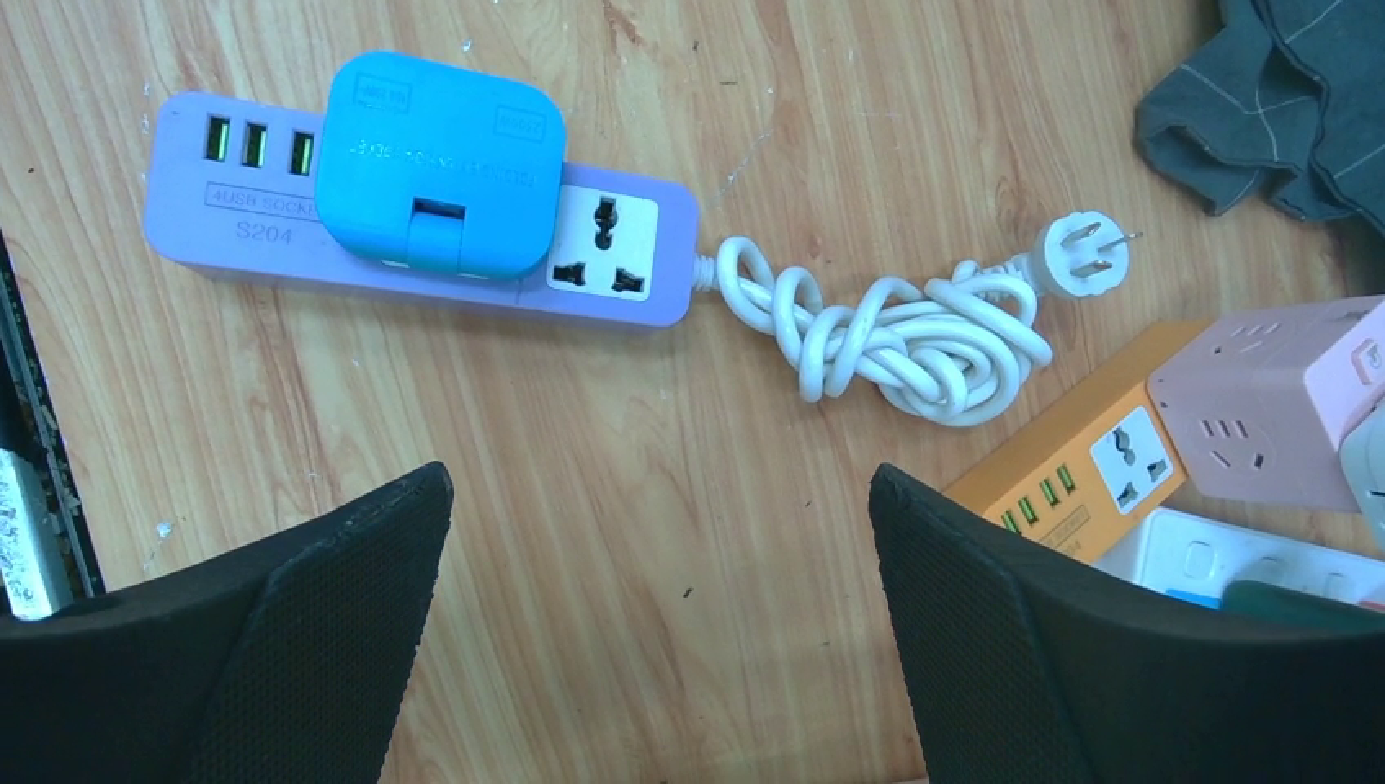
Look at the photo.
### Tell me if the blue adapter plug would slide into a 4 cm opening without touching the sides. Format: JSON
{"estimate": false}

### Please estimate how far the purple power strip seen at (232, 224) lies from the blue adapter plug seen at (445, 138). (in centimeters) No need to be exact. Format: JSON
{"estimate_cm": 6}

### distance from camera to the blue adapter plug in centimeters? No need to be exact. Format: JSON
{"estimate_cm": 20}

